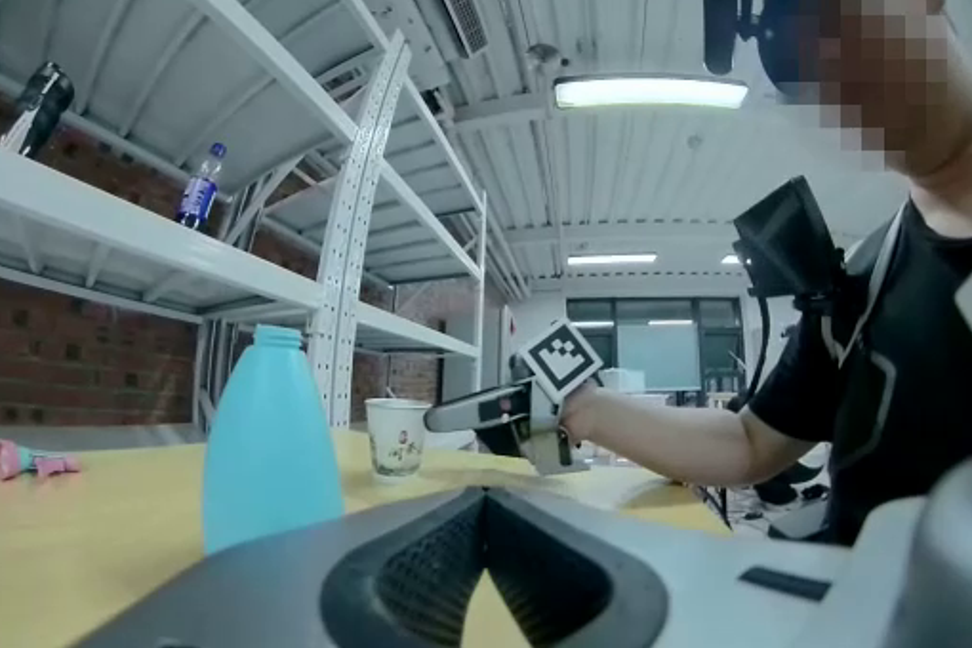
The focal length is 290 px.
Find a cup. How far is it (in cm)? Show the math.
Position in the image: (393, 433)
Edge pixels: (369, 440), (426, 435)
Size in pixels = √((426 - 369)² + (440 - 435)²) = 57 px
Actual size ≈ 6.2 cm
Distance from the camera = focal length · actual size / size in pixels = 290 · 6.2 / 57 = 31.5 cm
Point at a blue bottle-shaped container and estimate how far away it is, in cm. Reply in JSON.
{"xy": [271, 429], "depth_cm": 11.5}
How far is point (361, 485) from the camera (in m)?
0.27
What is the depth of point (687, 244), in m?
3.56
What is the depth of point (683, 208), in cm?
278.2
